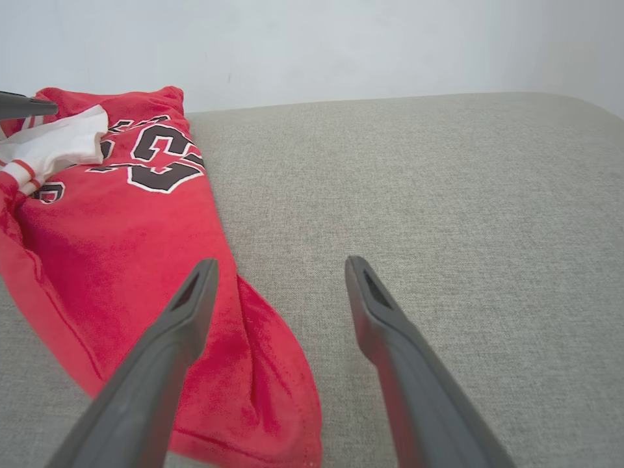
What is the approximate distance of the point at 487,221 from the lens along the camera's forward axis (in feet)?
0.681

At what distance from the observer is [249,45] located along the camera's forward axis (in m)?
0.525

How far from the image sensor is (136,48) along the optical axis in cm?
51.8

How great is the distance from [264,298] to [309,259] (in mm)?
36

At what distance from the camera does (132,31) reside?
1.649ft

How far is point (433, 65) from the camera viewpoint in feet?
1.813

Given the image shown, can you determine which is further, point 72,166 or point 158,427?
point 72,166

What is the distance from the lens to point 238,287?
0.165 m

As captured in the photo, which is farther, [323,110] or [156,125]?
[323,110]

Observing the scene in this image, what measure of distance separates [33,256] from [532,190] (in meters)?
0.316

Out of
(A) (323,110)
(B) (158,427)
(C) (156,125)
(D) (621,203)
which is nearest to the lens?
(B) (158,427)

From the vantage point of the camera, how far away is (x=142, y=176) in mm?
213

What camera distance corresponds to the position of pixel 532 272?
0.587 ft

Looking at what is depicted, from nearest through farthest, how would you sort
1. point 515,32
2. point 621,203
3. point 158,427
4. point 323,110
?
point 158,427, point 621,203, point 323,110, point 515,32

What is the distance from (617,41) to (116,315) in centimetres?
80.6

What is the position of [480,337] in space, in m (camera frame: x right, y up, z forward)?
(0.080, -0.049, 0.155)

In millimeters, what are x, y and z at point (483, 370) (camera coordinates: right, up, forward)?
(76, -61, 144)

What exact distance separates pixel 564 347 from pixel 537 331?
1.2 centimetres

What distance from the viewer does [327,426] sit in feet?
0.432

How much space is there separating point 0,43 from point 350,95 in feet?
2.079

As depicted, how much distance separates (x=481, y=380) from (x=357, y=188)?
0.459 feet

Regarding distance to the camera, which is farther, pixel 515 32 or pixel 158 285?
pixel 515 32

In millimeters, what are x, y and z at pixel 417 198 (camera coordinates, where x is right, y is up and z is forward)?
(73, 24, 225)
